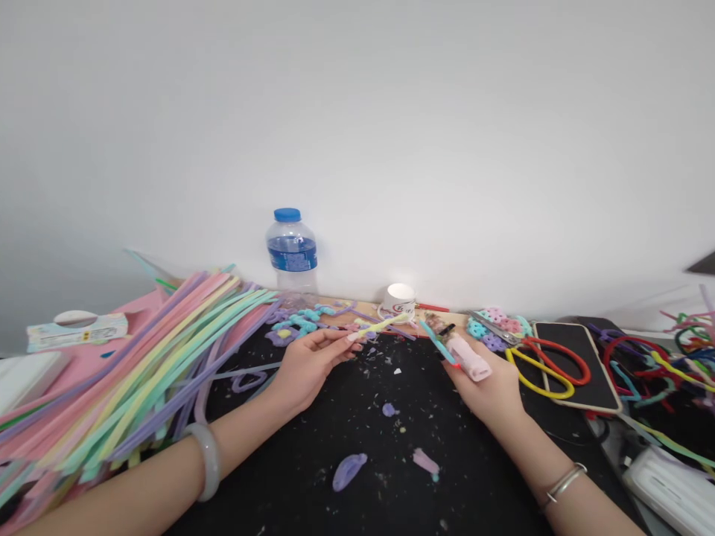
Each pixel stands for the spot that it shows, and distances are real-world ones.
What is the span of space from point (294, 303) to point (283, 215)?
22.1 centimetres

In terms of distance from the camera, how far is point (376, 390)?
0.306m

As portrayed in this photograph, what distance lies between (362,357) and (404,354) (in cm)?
6.4

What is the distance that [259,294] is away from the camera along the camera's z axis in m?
0.448

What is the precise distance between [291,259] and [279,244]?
61 millimetres

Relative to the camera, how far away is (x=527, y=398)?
0.293 metres

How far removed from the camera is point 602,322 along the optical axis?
0.368m

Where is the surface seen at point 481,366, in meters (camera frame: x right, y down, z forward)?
(0.122, 0.130, 0.214)

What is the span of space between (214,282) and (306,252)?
0.594 ft

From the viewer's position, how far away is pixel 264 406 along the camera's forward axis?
242 millimetres

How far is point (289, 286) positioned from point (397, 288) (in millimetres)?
181

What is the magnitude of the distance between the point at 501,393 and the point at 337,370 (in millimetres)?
205

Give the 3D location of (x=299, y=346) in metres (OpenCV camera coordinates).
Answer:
(-0.068, 0.126, 0.300)

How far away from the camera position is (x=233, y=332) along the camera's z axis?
1.265 ft

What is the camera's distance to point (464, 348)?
0.230 metres

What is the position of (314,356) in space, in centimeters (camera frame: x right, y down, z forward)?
(-4.7, 13.6, 28.2)

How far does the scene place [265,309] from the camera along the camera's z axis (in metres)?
0.432

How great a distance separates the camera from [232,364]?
0.347 meters
